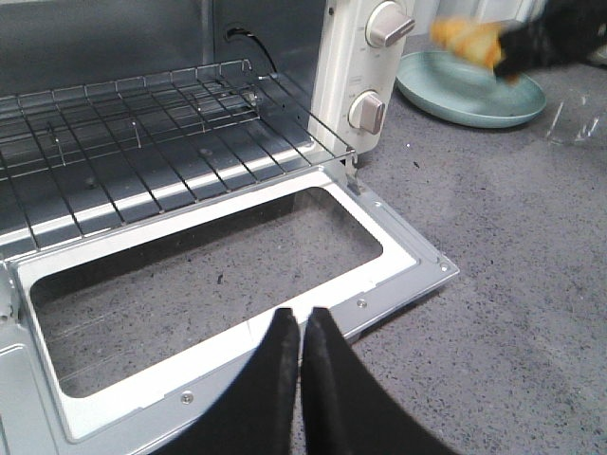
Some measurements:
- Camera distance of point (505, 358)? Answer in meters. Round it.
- 0.32 meters
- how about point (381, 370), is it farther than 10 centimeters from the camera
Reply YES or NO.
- YES
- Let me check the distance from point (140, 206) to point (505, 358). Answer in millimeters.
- 280 millimeters
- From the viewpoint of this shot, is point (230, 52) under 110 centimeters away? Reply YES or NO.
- YES
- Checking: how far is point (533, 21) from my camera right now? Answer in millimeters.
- 461 millimeters
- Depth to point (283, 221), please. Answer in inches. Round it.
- 16 inches
